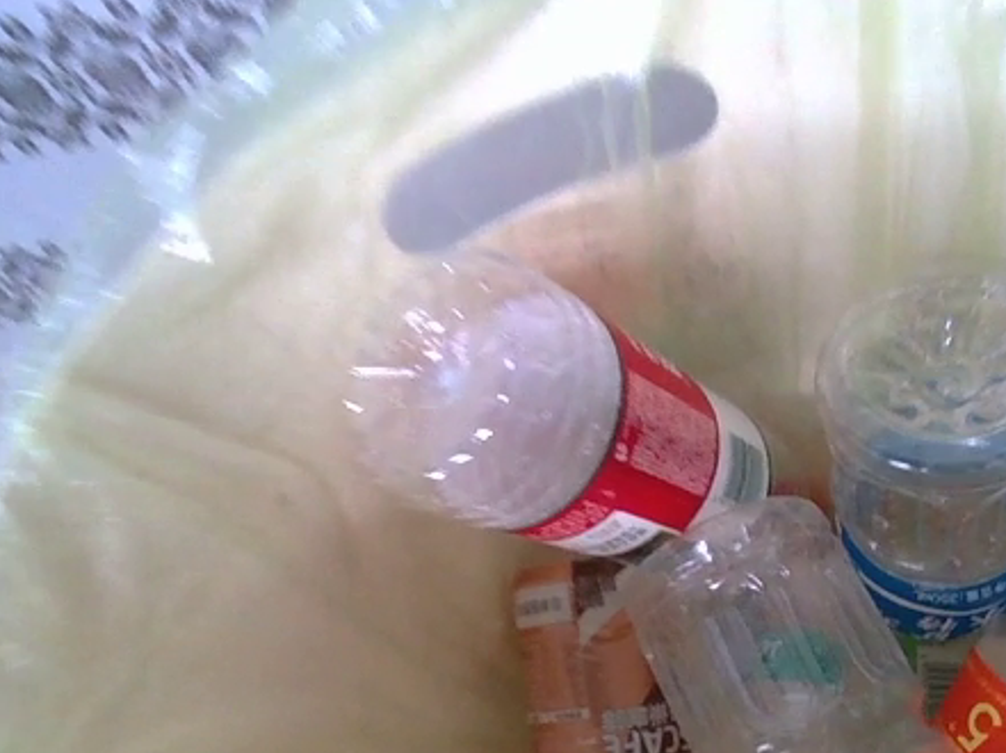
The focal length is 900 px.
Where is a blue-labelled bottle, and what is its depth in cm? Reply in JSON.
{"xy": [952, 377], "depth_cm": 22.4}
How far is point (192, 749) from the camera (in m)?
0.206
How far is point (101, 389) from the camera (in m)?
0.186
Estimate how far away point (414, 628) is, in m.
0.292
